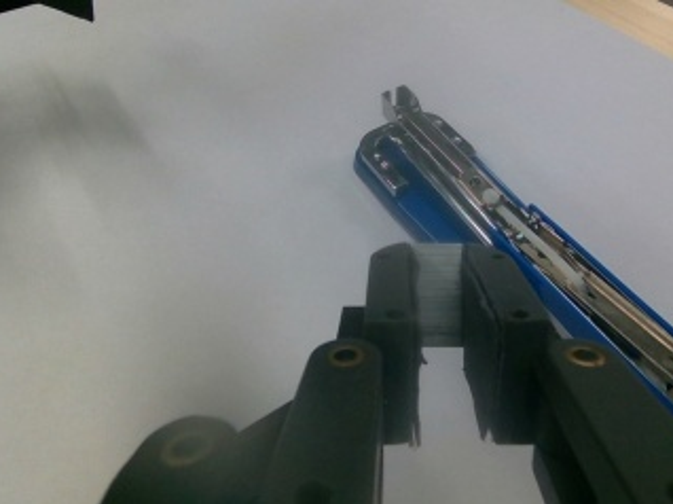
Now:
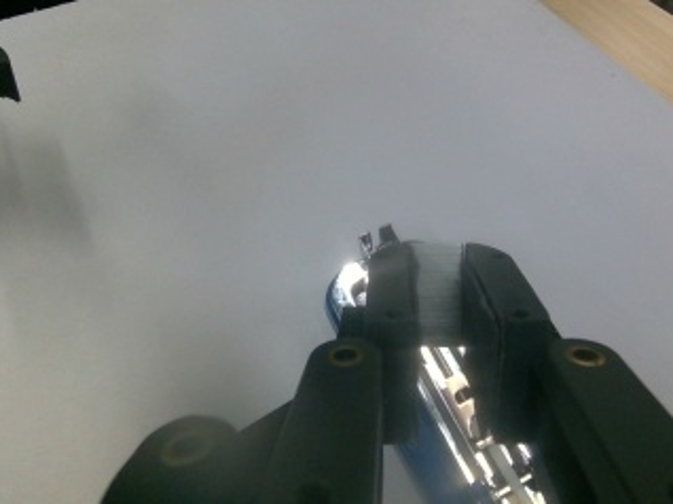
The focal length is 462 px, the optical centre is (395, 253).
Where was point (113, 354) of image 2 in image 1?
[182, 214]
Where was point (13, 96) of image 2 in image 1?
[89, 17]
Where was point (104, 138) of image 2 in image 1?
[146, 77]
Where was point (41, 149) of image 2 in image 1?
[92, 88]
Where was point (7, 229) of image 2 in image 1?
[73, 142]
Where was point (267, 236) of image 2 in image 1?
[298, 129]
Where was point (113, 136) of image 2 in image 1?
[154, 75]
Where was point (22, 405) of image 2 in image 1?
[111, 252]
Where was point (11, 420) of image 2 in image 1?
[104, 262]
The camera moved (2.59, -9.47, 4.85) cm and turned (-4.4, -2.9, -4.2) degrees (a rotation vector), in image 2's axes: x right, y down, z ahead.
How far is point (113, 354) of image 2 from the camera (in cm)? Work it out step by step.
Same point in image 1: (182, 214)
Lens distortion: small
With the camera's turn undone = (182, 214) rotated by (4.4, 2.9, 4.2) degrees = (212, 165)
Shift in y = 165 - 354 = -189 px
Pixels from centre = 165 - 253 = -88 px
Depth = (focal length · move down - pixels from centre · move ahead) / shift = (462 · (-9.47) - (-88) · 4.85) / (-189) = (-4375.14 - (-426.8)) / (-189) = -3948.34 / (-189) = 20.9 cm
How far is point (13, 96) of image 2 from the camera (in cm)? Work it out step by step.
Same point in image 1: (89, 17)
Lens distortion: small
With the camera's turn undone = (89, 17) rotated by (4.4, 2.9, 4.2) degrees = (128, -43)
Shift in y = -43 - 96 = -139 px
Pixels from centre = -43 - 253 = -296 px
Depth = (focal length · move down - pixels from centre · move ahead) / shift = (462 · (-9.47) - (-296) · 4.85) / (-139) = (-4375.14 - (-1435.6)) / (-139) = -2939.54 / (-139) = 21.1 cm
